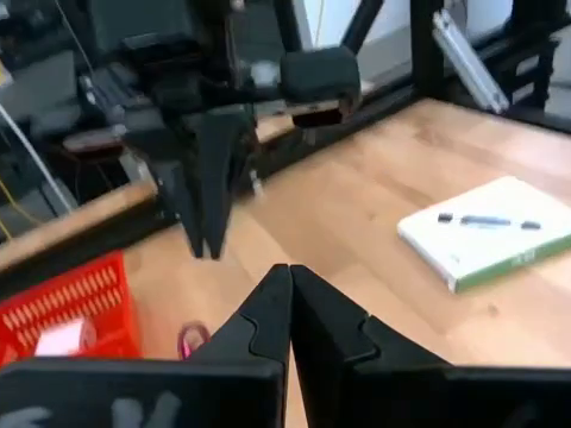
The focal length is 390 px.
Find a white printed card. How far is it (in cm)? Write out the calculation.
Pixel: (495, 232)
Endpoints: (423, 257), (562, 202)
Span in the image = √((562 − 423)² + (257 − 202)²) = 149 px
True span ≈ 12.6 cm
Depth = focal length × true span / span in the image = 390 × 12.6 / 149 = 33.0 cm
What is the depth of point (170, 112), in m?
0.211
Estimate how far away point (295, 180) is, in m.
0.506
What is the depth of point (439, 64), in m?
0.547
